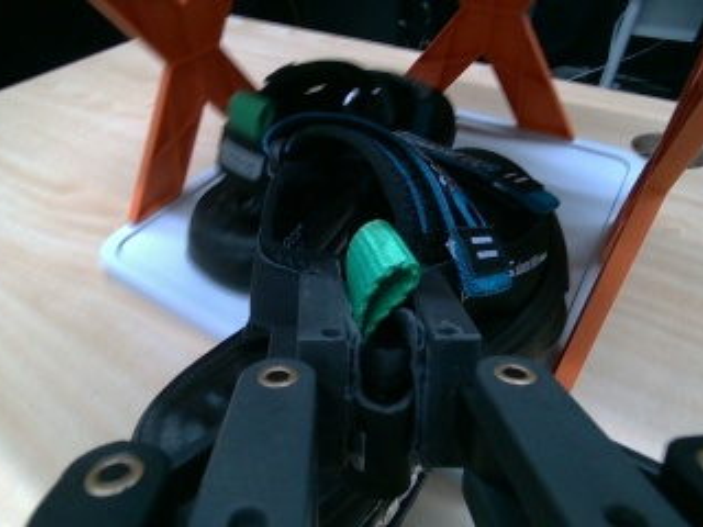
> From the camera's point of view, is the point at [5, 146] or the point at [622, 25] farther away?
The point at [622, 25] is farther.
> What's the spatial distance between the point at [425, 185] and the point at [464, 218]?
Roughly 1.4 cm in a straight line.
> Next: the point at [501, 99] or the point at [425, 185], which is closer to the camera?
The point at [425, 185] is the nearer one.
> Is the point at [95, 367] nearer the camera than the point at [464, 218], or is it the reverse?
The point at [464, 218] is closest.
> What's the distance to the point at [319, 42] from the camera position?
Somewhere near 52.2 cm.
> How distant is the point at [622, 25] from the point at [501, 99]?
About 163.9 cm, straight-line.
